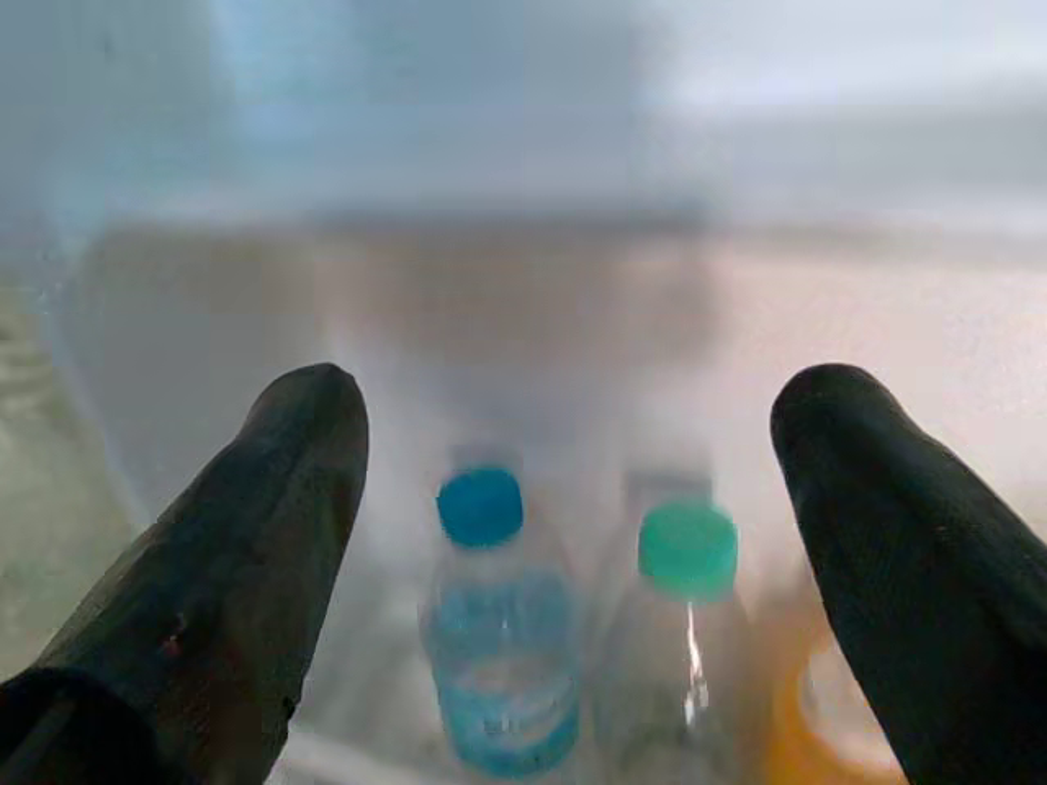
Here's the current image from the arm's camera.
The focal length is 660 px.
What width must the gripper clear to close on the blue cap at (478, 502)?
=> 2.7 cm
